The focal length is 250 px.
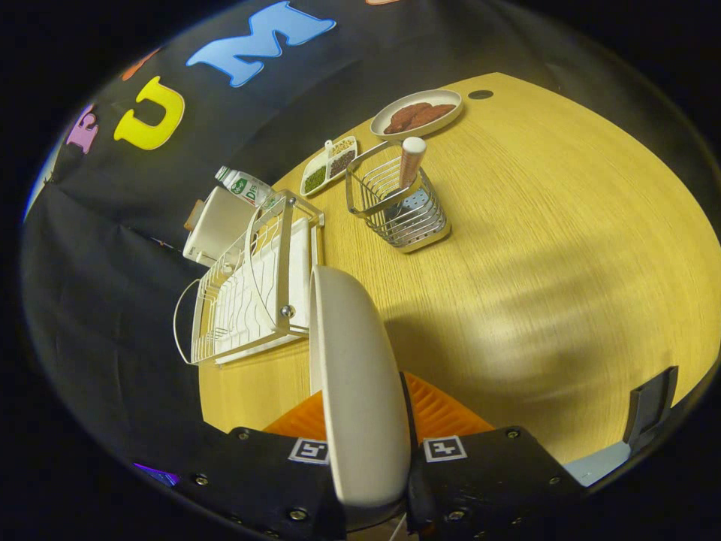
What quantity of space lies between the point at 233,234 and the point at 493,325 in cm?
55.0

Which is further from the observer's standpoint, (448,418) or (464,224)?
(464,224)

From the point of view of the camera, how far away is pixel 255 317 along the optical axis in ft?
1.392

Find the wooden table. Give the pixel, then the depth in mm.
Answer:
(571, 263), 160 mm

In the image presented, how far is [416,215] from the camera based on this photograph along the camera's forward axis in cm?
24.6

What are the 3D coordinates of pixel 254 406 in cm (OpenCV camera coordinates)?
(-19.9, 27.6, 35.2)

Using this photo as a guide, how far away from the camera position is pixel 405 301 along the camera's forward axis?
0.835 ft

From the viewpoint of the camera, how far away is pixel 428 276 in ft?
0.820

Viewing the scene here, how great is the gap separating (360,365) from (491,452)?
6.0cm

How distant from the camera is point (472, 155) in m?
0.275

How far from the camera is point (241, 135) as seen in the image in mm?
564

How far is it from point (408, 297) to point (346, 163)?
34.0 cm

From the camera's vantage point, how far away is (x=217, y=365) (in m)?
0.498

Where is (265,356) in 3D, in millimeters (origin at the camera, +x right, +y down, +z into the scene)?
(-165, 165, 375)

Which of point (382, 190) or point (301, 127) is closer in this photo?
point (382, 190)

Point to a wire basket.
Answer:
(396, 203)

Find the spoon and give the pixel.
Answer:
[410,161]

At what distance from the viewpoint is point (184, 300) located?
34.83 inches

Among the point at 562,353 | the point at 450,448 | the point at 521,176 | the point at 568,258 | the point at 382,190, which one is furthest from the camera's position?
the point at 382,190

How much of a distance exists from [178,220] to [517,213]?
43.11 inches

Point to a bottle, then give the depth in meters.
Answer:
(244, 185), 0.466 meters

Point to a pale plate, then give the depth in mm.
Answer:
(354,376), 78 mm

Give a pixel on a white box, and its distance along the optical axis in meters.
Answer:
(218, 224), 0.493 meters
